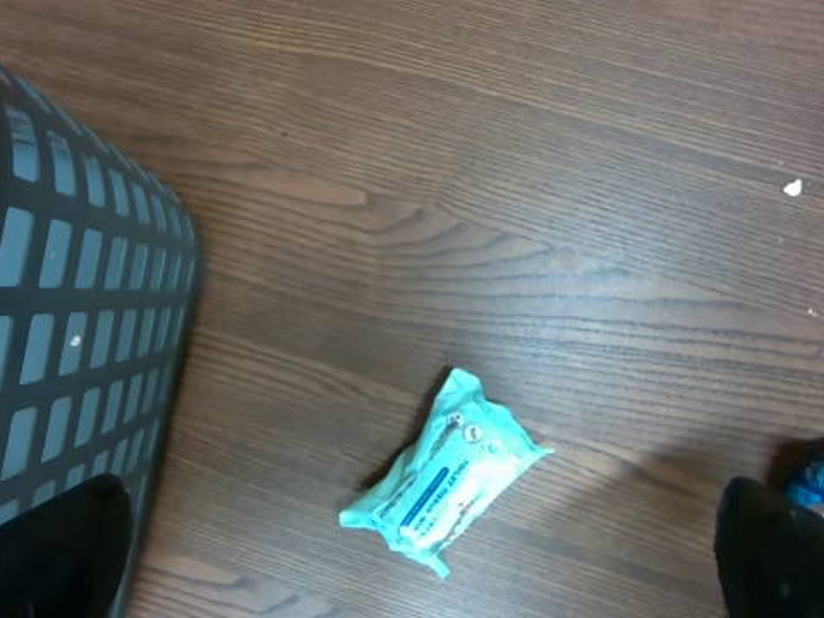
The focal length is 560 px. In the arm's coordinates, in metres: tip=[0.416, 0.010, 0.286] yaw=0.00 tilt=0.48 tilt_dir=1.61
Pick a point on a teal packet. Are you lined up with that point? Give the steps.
Teal packet: pixel (472, 452)
Going straight down, the gripper lands at: (424, 367)
Gap right in the picture ≈ 0.032 m
Gap up in the picture ≈ -0.051 m
Picture right, in the arm's axes = (cos(yaw), sin(yaw)) = (cos(0.00), sin(0.00)) = (1.000, 0.000)
Picture up, in the arm's axes = (-sin(yaw), cos(yaw)) = (0.000, 1.000)
Move = gap right · picture right + gap up · picture up = 0.032 · (1.000, 0.000) + (-0.051) · (0.000, 1.000) = (0.032, -0.051) m
Goal = tip + move = (0.416, 0.010) + (0.032, -0.051) = (0.448, -0.041) m
Distance to move = √(0.032² + (-0.051)²) = 0.060 m
Lined up (within 0.02 m)? 0.060 ≥ 0.02, so no
